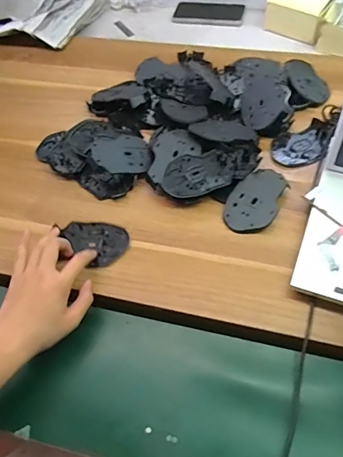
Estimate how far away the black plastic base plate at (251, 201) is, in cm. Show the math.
Endpoints: (223, 206), (279, 206)
Actual size ≈ 8.1 cm
Size in pixels = 279 − 223 = 56 px
Focal length ≈ 410 px
Distance from the camera = focal length × actual size / size in pixels = 410 × 8.1 / 56 = 59.3 cm
